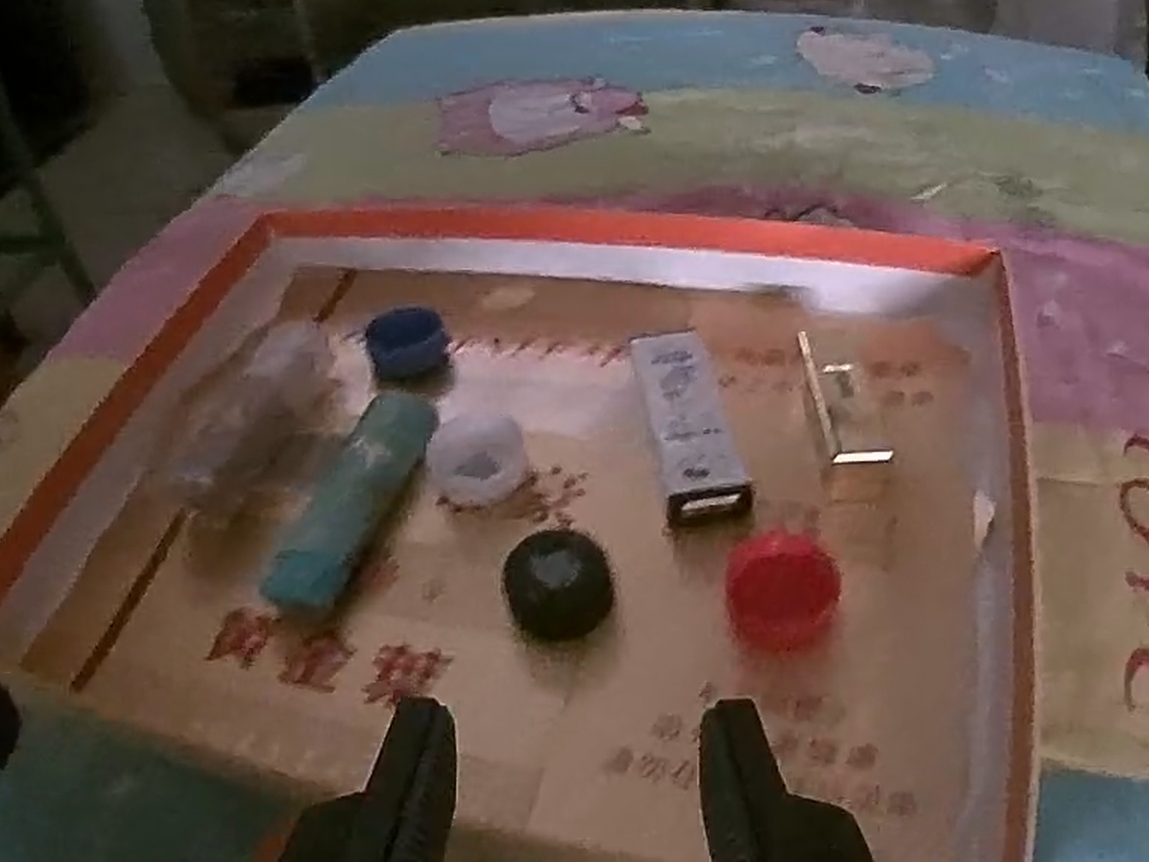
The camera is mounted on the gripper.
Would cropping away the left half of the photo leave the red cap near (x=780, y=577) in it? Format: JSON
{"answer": "yes"}
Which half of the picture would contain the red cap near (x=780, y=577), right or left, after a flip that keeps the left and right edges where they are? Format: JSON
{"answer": "right"}
